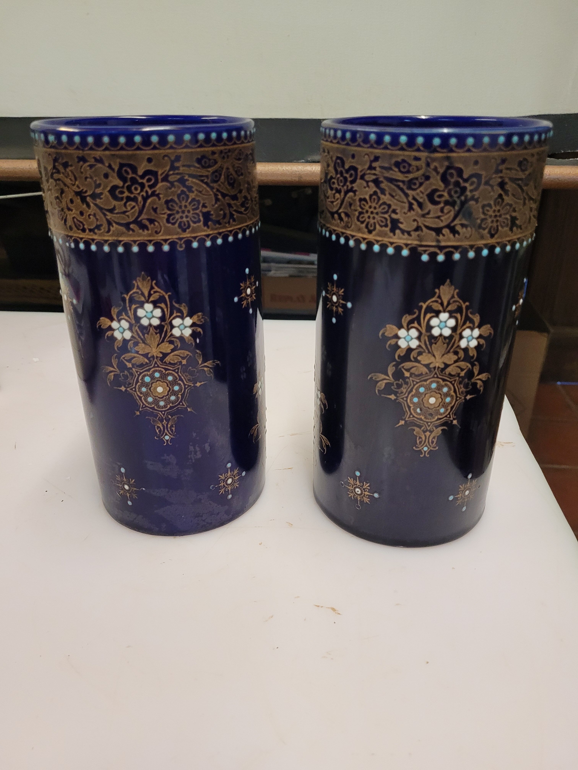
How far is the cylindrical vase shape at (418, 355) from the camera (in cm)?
44.1
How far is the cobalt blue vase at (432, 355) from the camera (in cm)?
44.1
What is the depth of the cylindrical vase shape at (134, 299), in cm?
45.4
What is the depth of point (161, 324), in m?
0.381
